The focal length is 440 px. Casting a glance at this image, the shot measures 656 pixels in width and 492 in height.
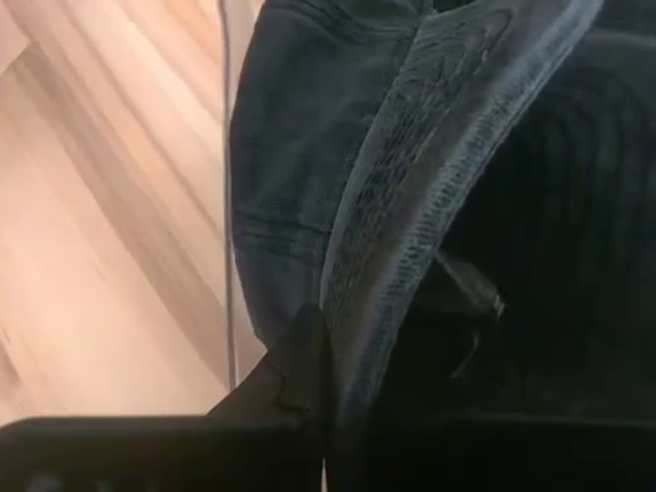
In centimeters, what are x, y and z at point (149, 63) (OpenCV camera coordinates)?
(-10.1, -10.3, 24.1)

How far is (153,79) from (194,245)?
9.6 cm

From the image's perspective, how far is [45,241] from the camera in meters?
0.251

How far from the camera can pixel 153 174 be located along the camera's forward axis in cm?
24.3

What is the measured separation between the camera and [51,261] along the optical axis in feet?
0.825

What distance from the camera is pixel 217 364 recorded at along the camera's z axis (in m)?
0.241

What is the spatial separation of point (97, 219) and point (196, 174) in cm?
6.7

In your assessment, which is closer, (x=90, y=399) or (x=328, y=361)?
(x=328, y=361)

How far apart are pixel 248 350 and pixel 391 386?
183mm

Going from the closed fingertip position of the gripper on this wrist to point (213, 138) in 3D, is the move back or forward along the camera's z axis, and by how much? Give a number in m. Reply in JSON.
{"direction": "forward", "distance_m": 0.129}

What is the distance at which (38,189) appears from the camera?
0.251 metres

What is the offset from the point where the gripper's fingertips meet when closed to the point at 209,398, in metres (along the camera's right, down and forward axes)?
(-0.066, 0.066, 0.133)

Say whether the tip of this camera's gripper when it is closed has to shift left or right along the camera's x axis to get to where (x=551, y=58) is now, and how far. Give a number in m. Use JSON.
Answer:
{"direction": "right", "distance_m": 0.036}

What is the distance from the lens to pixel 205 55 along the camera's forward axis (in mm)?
237

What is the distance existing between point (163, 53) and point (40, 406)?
0.737 ft

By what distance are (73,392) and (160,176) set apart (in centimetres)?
14.2

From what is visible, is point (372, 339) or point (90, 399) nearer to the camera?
point (372, 339)

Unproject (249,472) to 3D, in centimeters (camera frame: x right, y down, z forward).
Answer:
(-0.6, 1.8, 3.5)

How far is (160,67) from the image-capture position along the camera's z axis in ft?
0.789

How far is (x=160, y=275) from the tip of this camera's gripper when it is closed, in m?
0.165

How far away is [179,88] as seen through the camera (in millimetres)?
240

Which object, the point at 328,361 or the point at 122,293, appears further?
the point at 122,293

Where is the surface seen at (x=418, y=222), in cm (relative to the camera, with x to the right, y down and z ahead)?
(1.5, -0.4, 7.6)

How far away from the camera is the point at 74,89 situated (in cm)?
24.7
